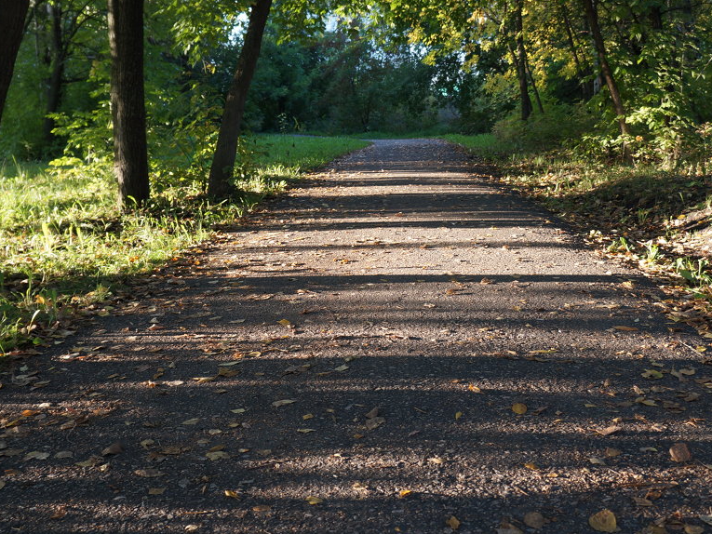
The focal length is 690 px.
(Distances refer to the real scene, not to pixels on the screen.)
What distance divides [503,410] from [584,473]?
2.44 ft

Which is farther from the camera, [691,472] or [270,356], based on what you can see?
[270,356]

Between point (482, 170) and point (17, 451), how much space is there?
16.5 meters

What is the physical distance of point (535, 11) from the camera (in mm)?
18126

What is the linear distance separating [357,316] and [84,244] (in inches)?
172

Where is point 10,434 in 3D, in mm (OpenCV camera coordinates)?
(-1868, 914, 3923)

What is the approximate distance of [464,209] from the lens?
11243 millimetres

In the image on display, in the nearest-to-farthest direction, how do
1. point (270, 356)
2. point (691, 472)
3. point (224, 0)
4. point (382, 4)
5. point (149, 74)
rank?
point (691, 472), point (270, 356), point (224, 0), point (382, 4), point (149, 74)

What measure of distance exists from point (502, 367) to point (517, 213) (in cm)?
668

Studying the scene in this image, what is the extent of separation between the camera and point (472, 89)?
48.8 metres

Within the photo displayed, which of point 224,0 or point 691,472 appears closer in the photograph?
point 691,472

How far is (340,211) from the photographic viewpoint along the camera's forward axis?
11.5 meters

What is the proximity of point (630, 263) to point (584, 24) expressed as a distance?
1226cm

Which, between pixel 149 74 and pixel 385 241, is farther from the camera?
pixel 149 74

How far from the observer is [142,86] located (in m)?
10.7

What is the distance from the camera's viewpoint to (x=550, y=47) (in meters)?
19.4

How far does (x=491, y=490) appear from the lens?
9.90ft

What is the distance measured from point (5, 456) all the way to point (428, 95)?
56.3 m

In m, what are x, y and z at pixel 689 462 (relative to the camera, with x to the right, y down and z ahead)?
(1.58, 0.93, 3.13)

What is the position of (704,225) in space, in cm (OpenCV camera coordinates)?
(422, -50, 799)

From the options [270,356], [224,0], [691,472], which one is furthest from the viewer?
[224,0]

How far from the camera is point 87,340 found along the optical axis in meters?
5.50

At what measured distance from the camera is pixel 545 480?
3.07m
